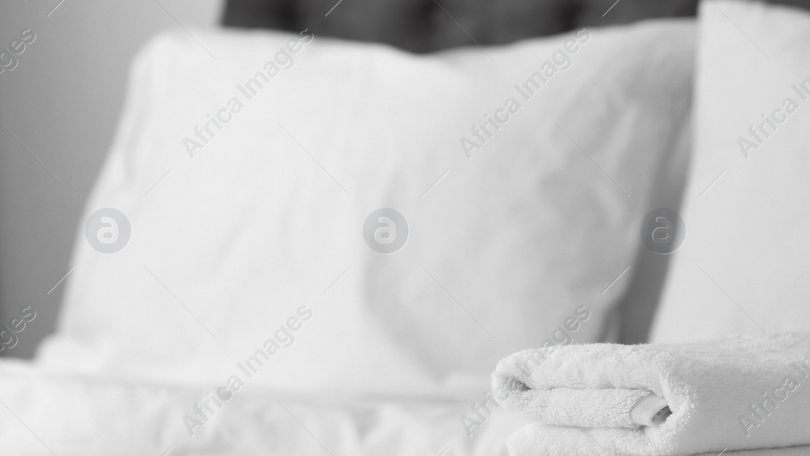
<question>how big is the white pillow at <321, 189> lengthwise
[cm]</question>
<answer>73 centimetres</answer>
<question>From where the camera stands, is the top folded towel at <697, 396> or the white pillow at <321, 189> closer?</question>
<answer>the top folded towel</answer>
